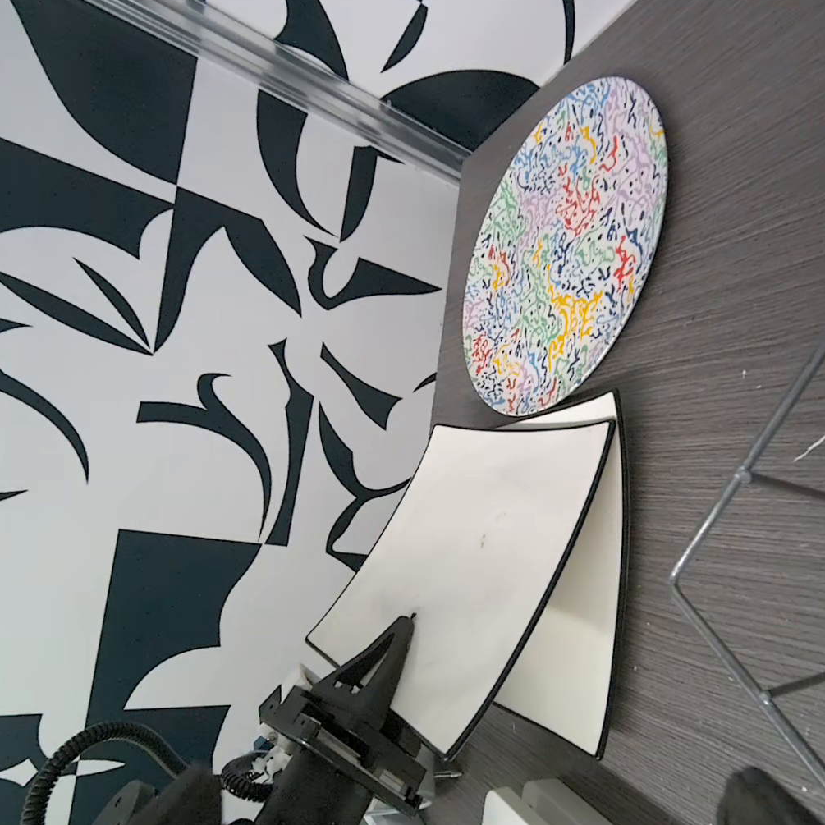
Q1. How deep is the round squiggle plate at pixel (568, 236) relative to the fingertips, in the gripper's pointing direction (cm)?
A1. ~42 cm

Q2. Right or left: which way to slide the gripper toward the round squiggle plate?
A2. Right

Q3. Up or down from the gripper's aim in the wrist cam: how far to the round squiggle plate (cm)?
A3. 5 cm up

